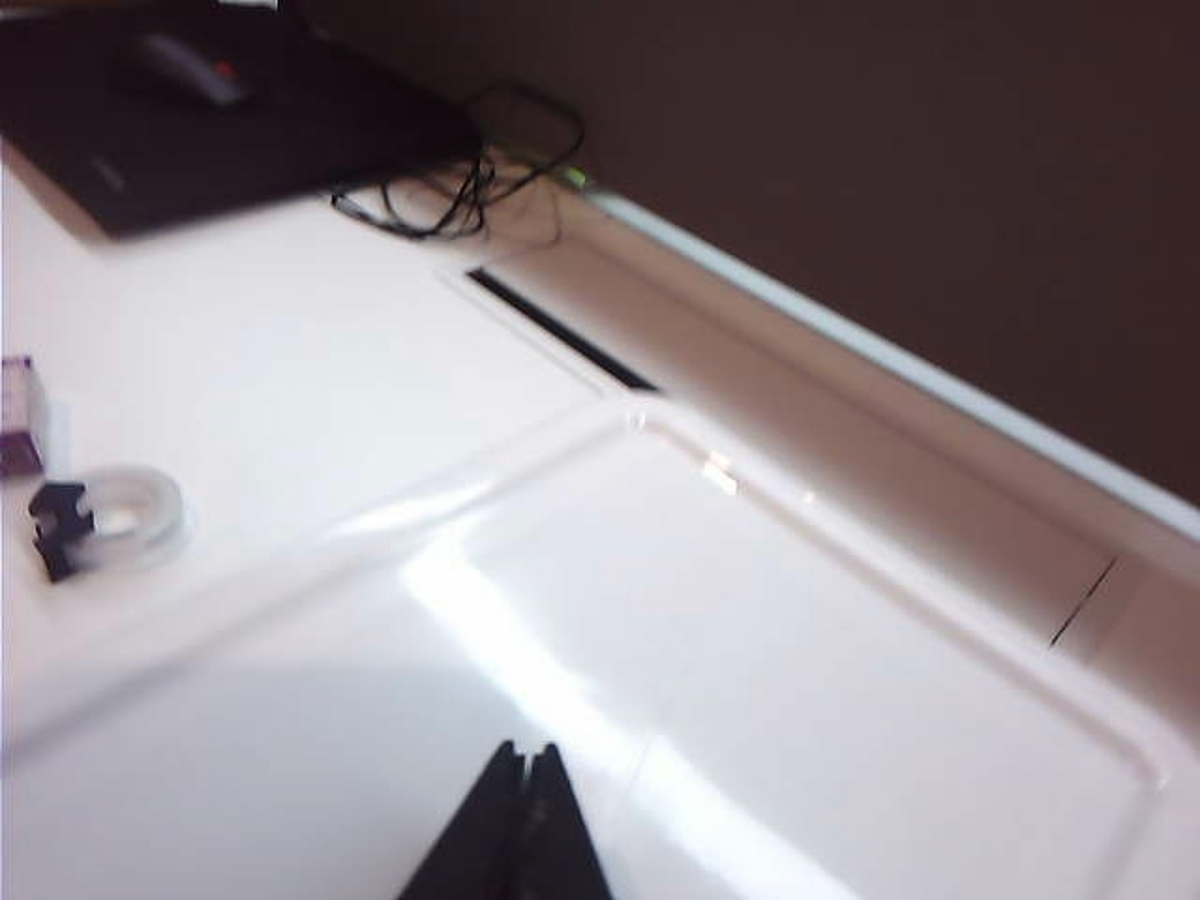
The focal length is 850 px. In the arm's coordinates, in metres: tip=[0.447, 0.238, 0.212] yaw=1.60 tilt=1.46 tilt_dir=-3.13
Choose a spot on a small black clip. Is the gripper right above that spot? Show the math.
Small black clip: at (64, 525)
Where the gripper would land: below the picture
Gap right in the picture ≈ -0.173 m
Gap up in the picture ≈ 0.173 m
Picture right, in the arm's axes = (cos(yaw), sin(yaw)) = (cos(1.60), sin(1.60)) = (-0.029, 1.000)
Picture up, in the arm's axes = (-sin(yaw), cos(yaw)) = (-1.000, -0.029)
Move = gap right × picture right + gap up × picture up = -0.173 × (-0.029, 1.000) + 0.173 × (-1.000, -0.029) = (-0.168, -0.178) m
Goal = tip + move = (0.447, 0.238) + (-0.168, -0.178) = (0.279, 0.060) m
Distance to move = √((-0.168)² + (-0.178)²) = 0.245 m
Lined up (within 0.02 m)? 0.245 ≥ 0.02, so no
